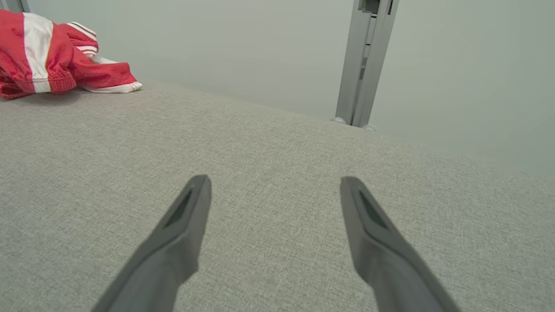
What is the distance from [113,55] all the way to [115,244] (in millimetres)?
833

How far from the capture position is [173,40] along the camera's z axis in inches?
31.73

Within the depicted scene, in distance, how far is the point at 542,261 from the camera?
0.244 meters

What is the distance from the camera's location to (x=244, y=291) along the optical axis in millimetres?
206

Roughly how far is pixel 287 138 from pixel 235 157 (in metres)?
0.076

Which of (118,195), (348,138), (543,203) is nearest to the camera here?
(118,195)

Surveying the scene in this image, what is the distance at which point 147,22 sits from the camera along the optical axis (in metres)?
0.811

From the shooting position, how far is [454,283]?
0.221 metres

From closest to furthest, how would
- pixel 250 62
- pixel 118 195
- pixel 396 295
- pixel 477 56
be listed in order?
pixel 396 295 → pixel 118 195 → pixel 477 56 → pixel 250 62

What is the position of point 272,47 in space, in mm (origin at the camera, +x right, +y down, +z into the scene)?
(-10, -239, 718)

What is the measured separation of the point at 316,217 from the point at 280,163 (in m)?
0.080

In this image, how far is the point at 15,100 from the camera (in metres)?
0.436

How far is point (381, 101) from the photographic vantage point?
2.255 ft

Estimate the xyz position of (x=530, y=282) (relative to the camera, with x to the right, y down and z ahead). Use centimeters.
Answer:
(17.7, 8.8, 22.7)

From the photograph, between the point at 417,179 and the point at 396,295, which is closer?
the point at 396,295

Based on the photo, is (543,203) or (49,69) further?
(49,69)

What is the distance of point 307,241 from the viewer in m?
0.243

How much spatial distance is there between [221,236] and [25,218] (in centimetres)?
16.2

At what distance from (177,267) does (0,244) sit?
0.238 m

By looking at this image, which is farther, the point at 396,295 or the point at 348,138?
the point at 348,138

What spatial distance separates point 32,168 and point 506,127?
741mm

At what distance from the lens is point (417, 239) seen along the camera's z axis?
0.252 m

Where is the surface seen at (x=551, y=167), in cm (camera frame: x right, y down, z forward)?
(51.5, 2.1, 61.8)
